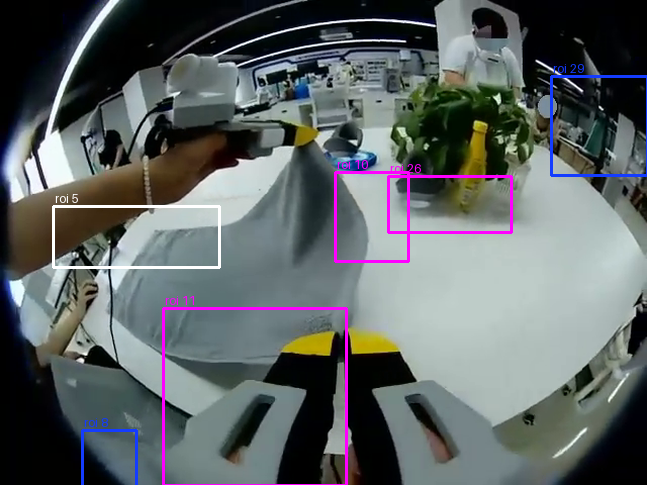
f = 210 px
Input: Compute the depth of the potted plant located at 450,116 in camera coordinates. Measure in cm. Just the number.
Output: 34.0
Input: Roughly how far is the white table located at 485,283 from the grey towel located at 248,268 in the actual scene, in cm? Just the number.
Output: 42.1
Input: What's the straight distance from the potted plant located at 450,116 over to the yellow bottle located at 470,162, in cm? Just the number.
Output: 10.2
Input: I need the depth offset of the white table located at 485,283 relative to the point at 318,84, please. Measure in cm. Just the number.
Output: -239.9
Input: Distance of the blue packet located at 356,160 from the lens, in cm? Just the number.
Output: 61.6
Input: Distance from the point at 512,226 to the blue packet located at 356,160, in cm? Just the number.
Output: 47.5
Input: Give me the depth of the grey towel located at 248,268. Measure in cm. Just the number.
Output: 36.2
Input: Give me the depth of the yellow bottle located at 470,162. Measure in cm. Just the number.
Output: 35.2
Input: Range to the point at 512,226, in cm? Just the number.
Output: 37.9
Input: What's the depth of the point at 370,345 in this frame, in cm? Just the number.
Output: 9.0
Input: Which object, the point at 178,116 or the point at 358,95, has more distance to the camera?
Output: point at 358,95
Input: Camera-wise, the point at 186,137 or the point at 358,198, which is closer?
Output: point at 186,137
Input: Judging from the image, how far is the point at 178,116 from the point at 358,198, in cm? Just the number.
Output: 43.2
